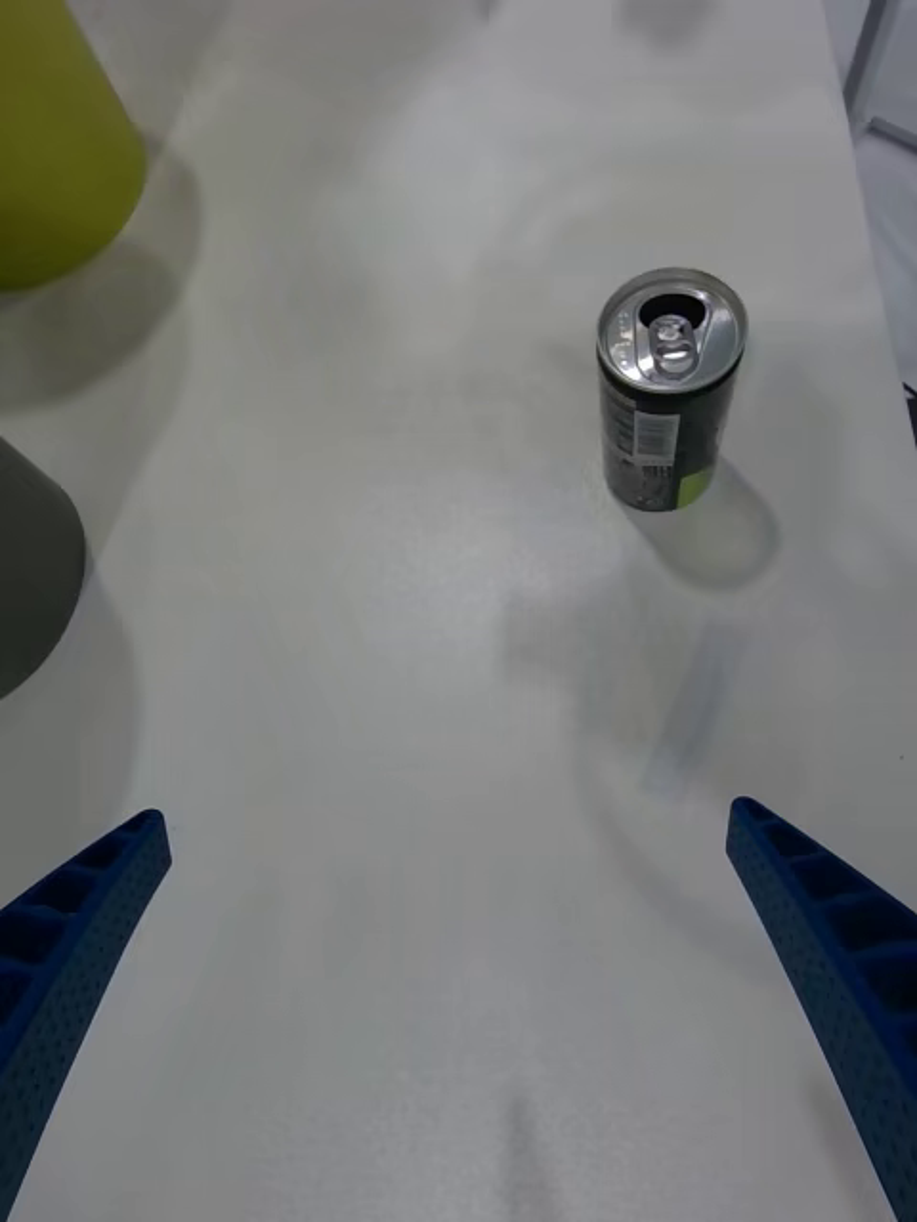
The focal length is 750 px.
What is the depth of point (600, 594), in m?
0.350
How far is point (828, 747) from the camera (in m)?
0.310
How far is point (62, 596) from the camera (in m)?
0.398
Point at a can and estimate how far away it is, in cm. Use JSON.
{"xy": [667, 358], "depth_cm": 26.6}
